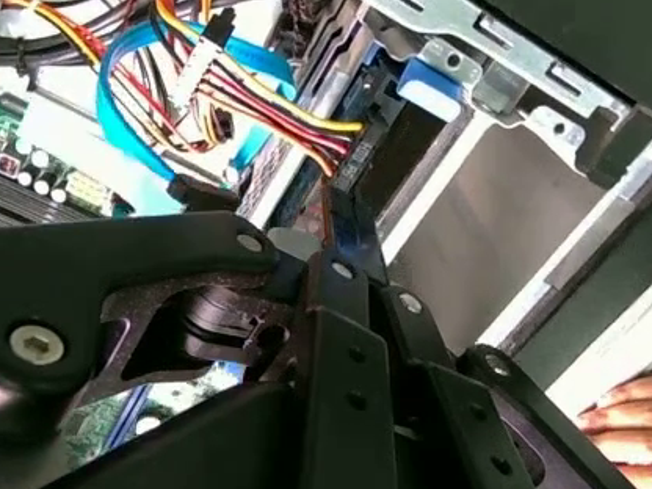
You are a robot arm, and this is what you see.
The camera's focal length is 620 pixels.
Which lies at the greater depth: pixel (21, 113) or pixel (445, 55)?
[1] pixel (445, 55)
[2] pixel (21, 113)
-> 2
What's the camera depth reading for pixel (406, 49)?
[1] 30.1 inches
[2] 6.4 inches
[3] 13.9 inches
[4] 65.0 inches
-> 2
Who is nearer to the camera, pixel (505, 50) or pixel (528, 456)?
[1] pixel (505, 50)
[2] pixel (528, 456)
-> 2
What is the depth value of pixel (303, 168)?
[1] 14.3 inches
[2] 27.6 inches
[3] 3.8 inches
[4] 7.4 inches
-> 4
